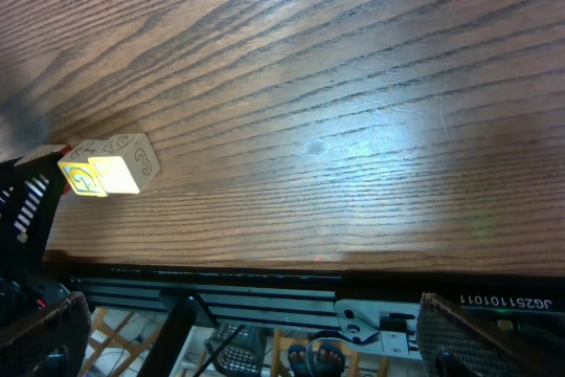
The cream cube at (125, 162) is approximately 4 centimeters in width.
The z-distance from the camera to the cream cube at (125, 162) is 21 centimeters.
